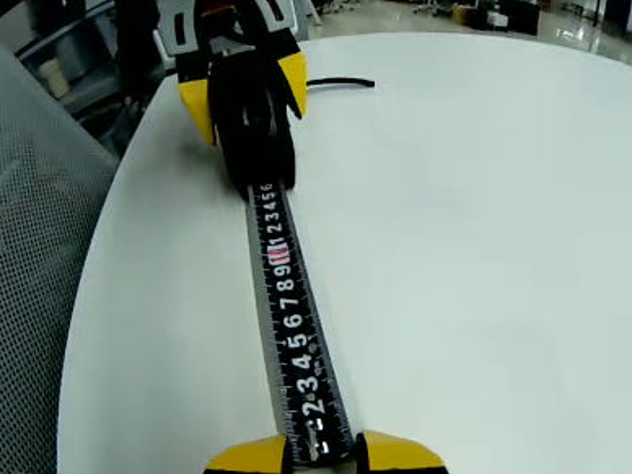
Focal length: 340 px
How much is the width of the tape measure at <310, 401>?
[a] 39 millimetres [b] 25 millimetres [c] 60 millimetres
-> b
